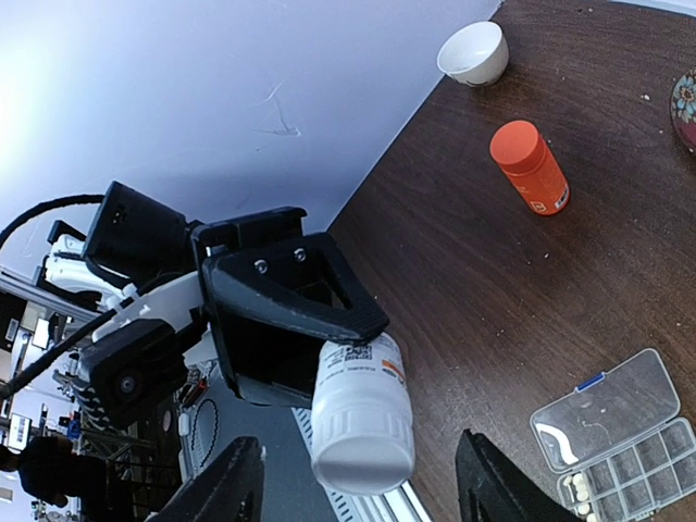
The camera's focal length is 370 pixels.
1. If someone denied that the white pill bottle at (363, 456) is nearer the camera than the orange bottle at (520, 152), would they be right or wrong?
wrong
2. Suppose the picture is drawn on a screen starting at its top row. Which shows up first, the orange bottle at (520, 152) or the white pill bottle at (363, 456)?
the orange bottle
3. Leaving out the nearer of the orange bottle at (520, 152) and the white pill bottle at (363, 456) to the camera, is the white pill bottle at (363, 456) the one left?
no
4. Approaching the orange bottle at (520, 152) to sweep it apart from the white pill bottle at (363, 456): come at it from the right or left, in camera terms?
left
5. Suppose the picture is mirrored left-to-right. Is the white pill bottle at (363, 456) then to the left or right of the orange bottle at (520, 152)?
right
